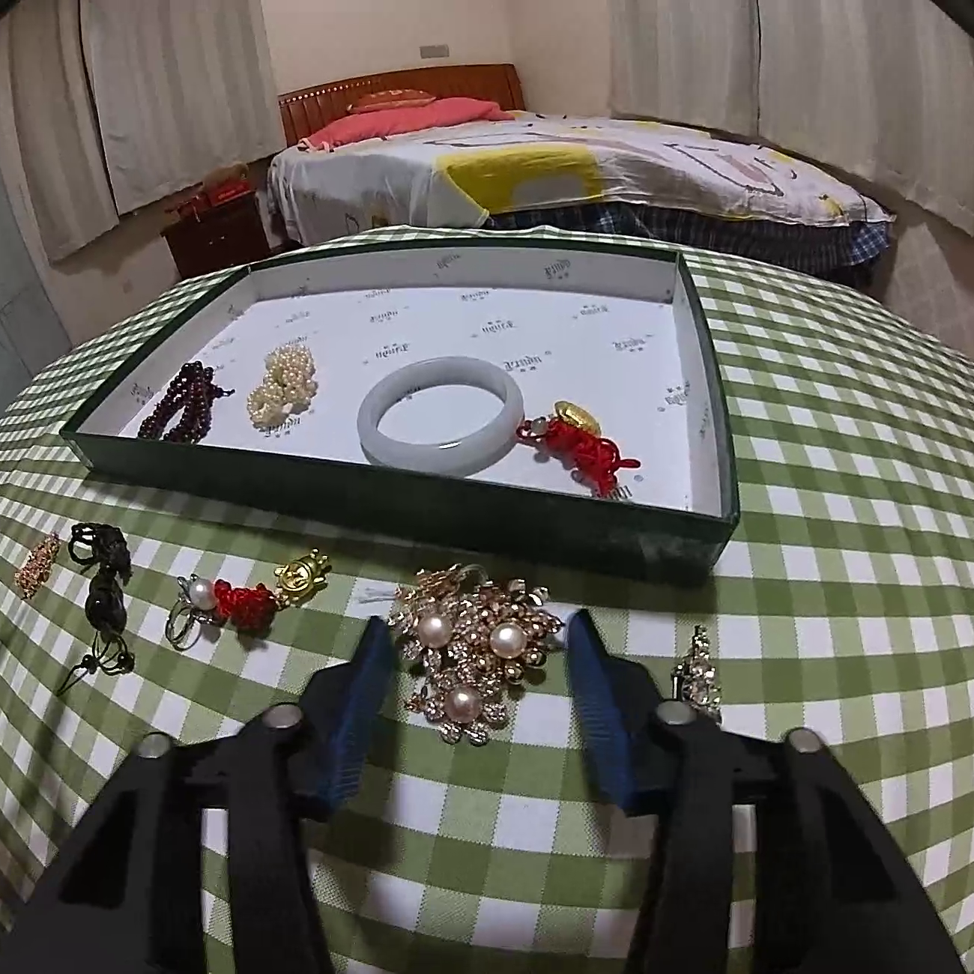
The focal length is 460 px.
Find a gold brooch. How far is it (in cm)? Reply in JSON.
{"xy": [476, 634], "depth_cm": 11.9}
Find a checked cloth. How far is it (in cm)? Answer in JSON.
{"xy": [834, 610], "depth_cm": 11.7}
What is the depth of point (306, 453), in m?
0.188
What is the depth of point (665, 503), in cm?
15.1
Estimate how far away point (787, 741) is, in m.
0.062
